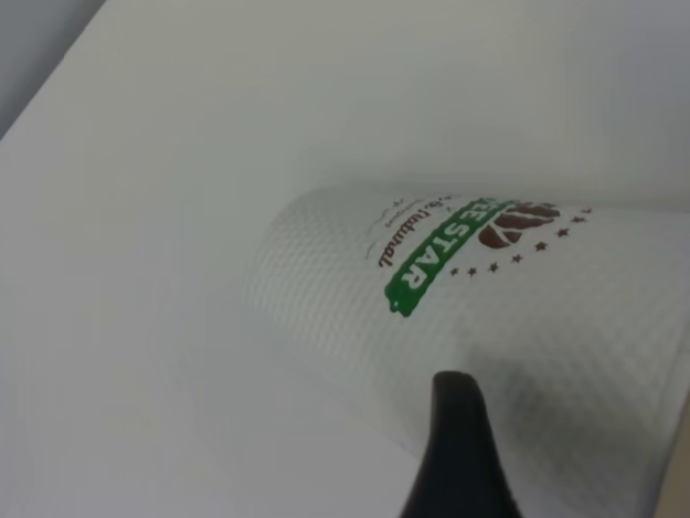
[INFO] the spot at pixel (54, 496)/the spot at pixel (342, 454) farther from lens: The spot at pixel (54, 496)
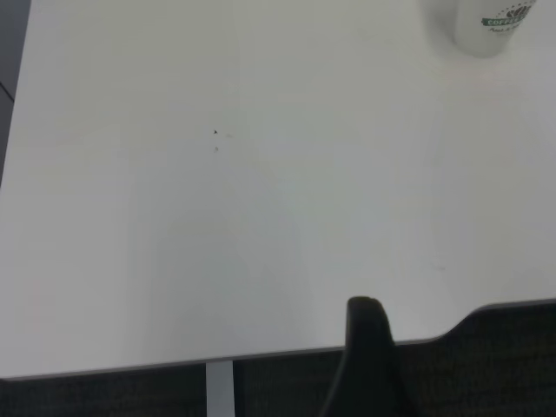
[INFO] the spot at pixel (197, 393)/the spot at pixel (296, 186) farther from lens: The spot at pixel (197, 393)
